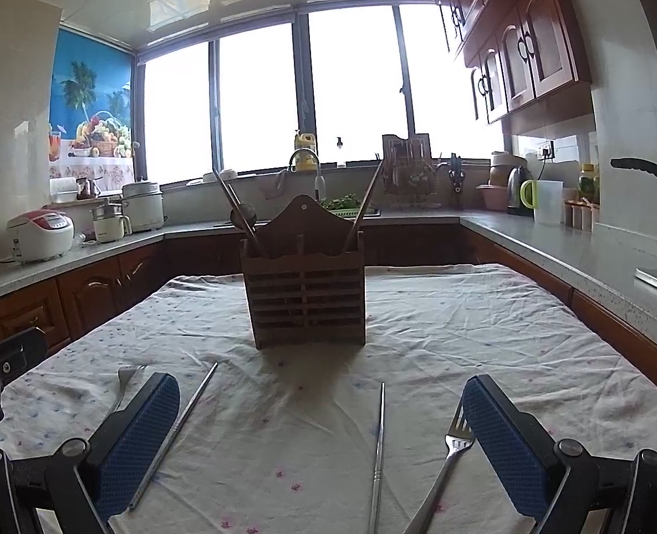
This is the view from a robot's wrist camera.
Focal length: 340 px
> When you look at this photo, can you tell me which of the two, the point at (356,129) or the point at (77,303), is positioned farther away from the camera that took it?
the point at (356,129)
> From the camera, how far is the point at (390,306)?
0.54 m
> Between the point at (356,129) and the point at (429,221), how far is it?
0.99 m
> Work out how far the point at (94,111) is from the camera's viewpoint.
1.72 m
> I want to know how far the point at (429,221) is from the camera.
1.39 m
